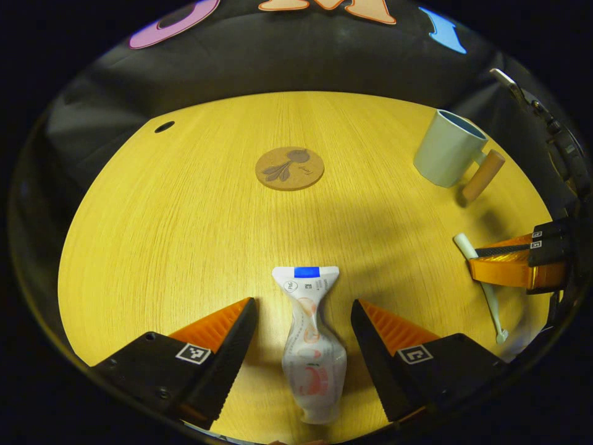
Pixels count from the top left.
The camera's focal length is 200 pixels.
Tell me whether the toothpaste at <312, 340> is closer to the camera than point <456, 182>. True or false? True
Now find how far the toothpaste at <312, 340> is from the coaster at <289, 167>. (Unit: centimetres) Approximately 20.0 centimetres
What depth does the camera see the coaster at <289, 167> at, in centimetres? Approximately 22.5 centimetres
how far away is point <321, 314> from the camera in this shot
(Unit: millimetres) Approximately 136 millimetres
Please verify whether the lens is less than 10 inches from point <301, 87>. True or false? False
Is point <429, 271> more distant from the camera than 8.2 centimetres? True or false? True
